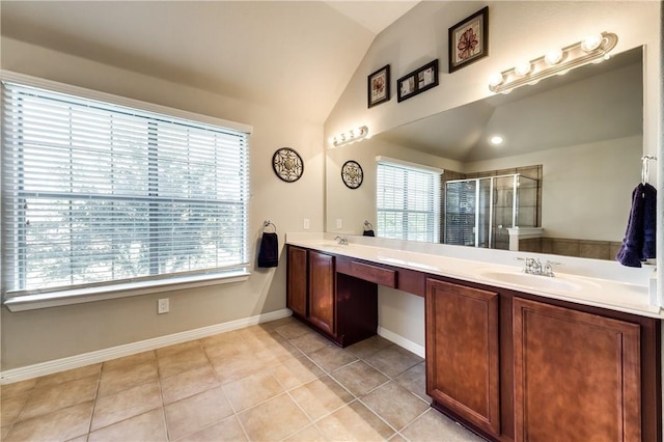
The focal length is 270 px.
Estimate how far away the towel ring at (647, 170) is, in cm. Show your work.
Opposite edges: (648, 154), (648, 183)
True size ≈ 13.2 cm
Apparent size = 183 - 154 = 29 px
Depth = focal length · true size / apparent size = 270 · 13.2 / 29 = 122.9 cm
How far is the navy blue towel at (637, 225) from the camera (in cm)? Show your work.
Opposite edges: (650, 184), (630, 267)
True size ≈ 35.8 cm
Apparent size = √((650 - 630)² + (267 - 184)²) = 85 px
Depth = focal length · true size / apparent size = 270 · 35.8 / 85 = 113.7 cm
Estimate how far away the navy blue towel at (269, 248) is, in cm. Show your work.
Opposite edges: (268, 232), (267, 268)
True size ≈ 37.8 cm
Apparent size = √((268 - 267)² + (268 - 232)²) = 36 px
Depth = focal length · true size / apparent size = 270 · 37.8 / 36 = 283.5 cm
